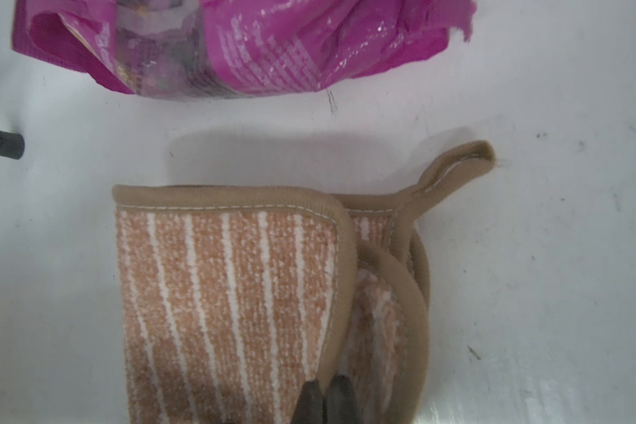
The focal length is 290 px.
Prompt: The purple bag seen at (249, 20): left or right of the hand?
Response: left

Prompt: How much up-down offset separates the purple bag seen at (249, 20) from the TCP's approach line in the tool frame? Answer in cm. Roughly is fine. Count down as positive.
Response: -10

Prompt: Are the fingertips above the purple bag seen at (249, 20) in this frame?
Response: no

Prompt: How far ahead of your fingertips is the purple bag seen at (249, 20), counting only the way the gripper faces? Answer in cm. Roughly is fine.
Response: 3

